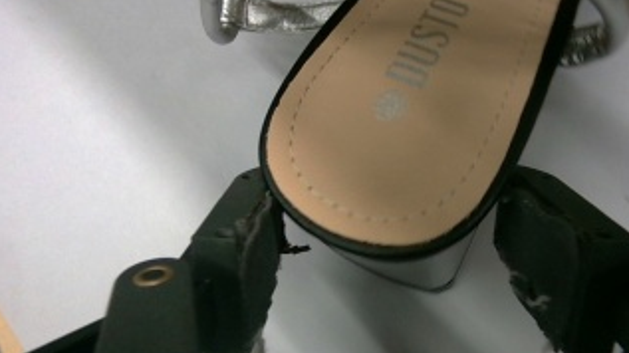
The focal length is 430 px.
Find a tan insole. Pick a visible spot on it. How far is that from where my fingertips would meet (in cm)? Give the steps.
Where the fingertips would meet: pixel (386, 201), depth: about 11.2 cm
Tan insole: pixel (391, 125), depth: about 8.2 cm
Forward = object depth - fingertip depth = 8.2 - 11.2 = -3.0 cm
Right of the fingertips: about -0.1 cm
Down from the fingertips: about -1.7 cm
Total distance = sqrt(forward^2 + right^2 + down^2) = sqrt((-3.0)^2 + (-0.1)^2 + (-1.7)^2) = 3.4 cm
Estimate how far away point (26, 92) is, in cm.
16.4
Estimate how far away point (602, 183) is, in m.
0.13
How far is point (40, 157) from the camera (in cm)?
15.4
